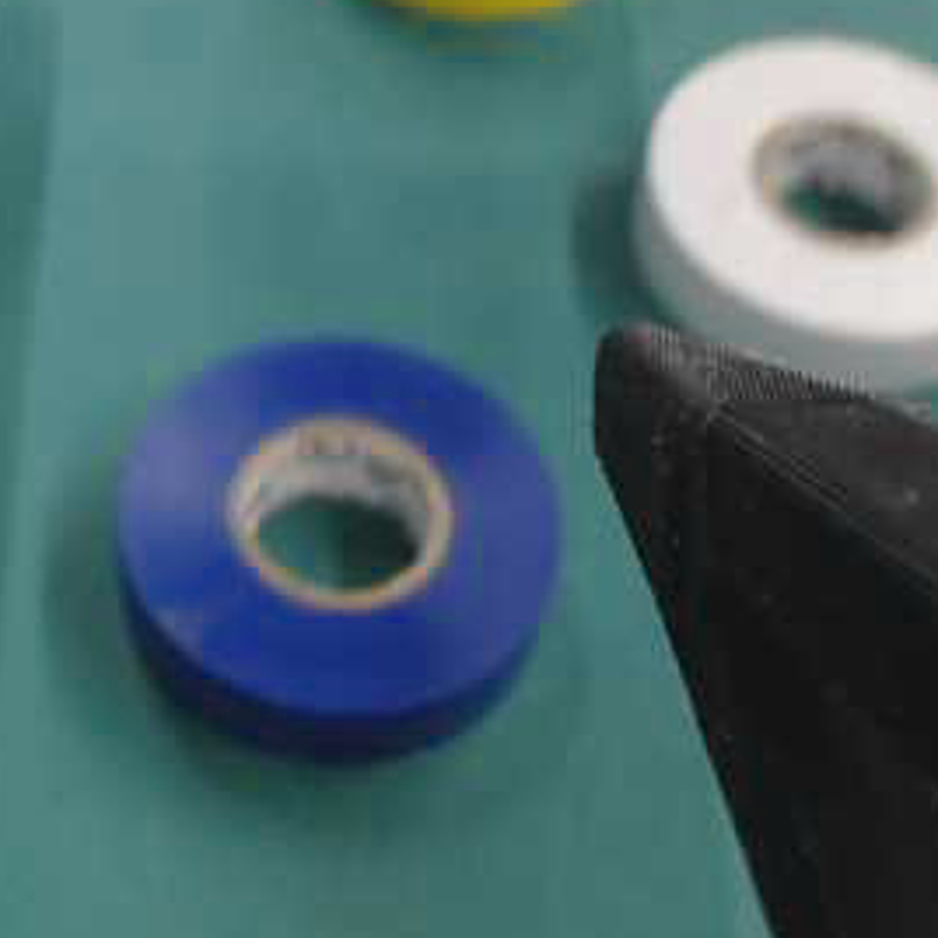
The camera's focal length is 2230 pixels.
Width-wise, the blue roll near (323, 673) comes in at 2.8 inches.
The range from the camera to the blue roll near (323, 673) is 13.8 inches.
The white roll near (838, 215) lies at roughly 17.4 inches from the camera.
